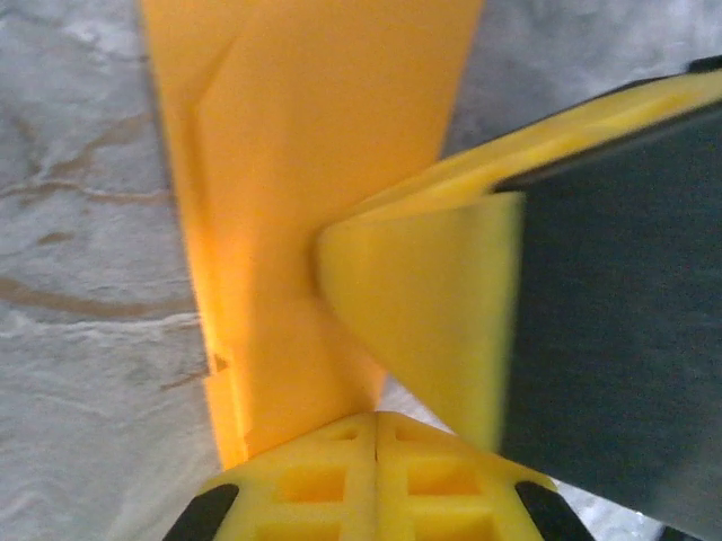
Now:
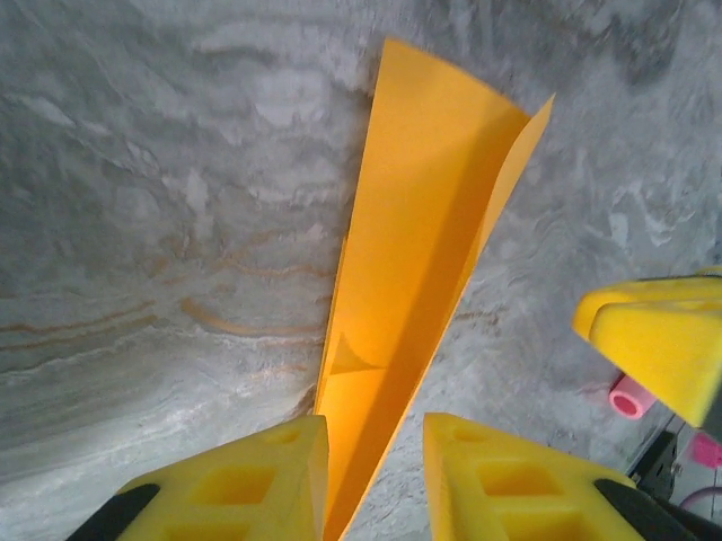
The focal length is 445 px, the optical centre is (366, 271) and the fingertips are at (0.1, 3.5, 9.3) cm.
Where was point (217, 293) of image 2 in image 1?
[46, 247]
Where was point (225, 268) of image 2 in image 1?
[54, 197]
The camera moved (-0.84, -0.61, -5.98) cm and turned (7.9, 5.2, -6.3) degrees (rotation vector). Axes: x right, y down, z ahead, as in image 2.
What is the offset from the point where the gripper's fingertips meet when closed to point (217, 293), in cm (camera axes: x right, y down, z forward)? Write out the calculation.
In image 1: (46, 247)
Lens distortion: small
Without the rotation = (46, 247) rotated by (-7.9, -5.2, 6.3) degrees = (-17, 269)
Shift in x = -17 − 217 = -234 px
Pixels from centre = -17 − 366 = -383 px
Depth = (focal length × move right − pixels from centre × move ahead) / shift = (445 × (-0.84) − (-383) × (-5.98)) / (-234) = (-373.8 − 2290.34) / (-234) = -2664.14 / (-234) = 11.4 cm
Right of the camera = (x − centre x) × depth / focal length = (217 − 366) × 11.4 / 445 = -3.8 cm
Down from the camera = (y − centre y) × depth / focal length = (293 − 271) × 11.4 / 445 = 0.6 cm
Offset = (right, down, depth) − fingertips = (-3.8, 0.6, 11.4) − (0.1, 3.5, 9.3) = (-3.9, -2.9, 2.1) cm
Between the fingers? no
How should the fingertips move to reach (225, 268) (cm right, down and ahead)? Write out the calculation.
In image 1: (54, 197)
Lens distortion: small
Without the rotation = (54, 197) rotated by (-7.9, -5.2, 6.3) degrees = (4, 218)
Shift in x = 4 − 225 = -221 px
Pixels from centre = 4 − 366 = -362 px
Depth = (focal length × move right − pixels from centre × move ahead) / shift = (445 × (-0.84) − (-362) × (-5.98)) / (-221) = (-373.8 − 2164.76) / (-221) = -2538.56 / (-221) = 11.5 cm
Right of the camera = (x − centre x) × depth / focal length = (225 − 366) × 11.5 / 445 = -3.6 cm
Down from the camera = (y − centre y) × depth / focal length = (268 − 271) × 11.5 / 445 = -0.1 cm
Offset = (right, down, depth) − fingertips = (-3.6, -0.1, 11.5) − (0.1, 3.5, 9.3) = (-3.7, -3.6, 2.2) cm
Between the fingers? no
